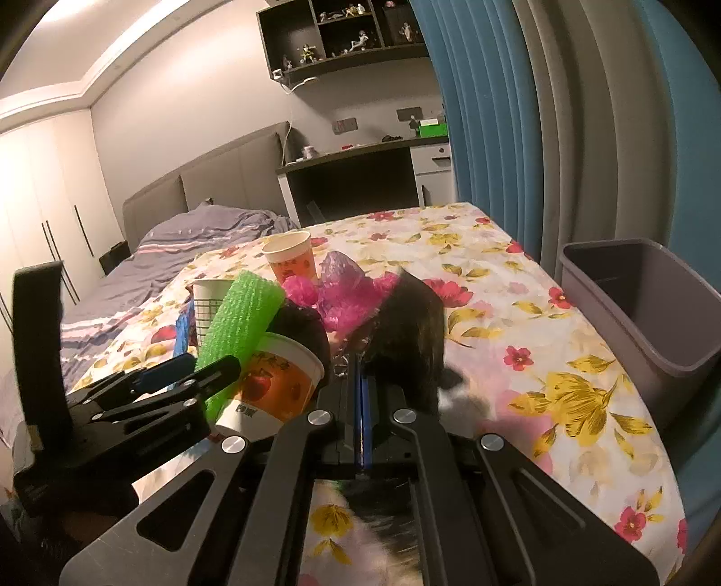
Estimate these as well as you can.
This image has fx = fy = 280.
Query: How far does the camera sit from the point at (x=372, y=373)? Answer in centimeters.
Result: Roughly 11.7 cm.
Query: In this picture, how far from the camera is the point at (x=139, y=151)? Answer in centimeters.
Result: Roughly 172.2 cm.
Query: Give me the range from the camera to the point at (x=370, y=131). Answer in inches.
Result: Roughly 67.3 in.
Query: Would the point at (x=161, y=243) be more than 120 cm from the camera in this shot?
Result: Yes.
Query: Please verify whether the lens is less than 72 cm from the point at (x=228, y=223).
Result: No.
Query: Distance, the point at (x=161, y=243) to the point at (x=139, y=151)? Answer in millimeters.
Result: Roughly 1211 mm.
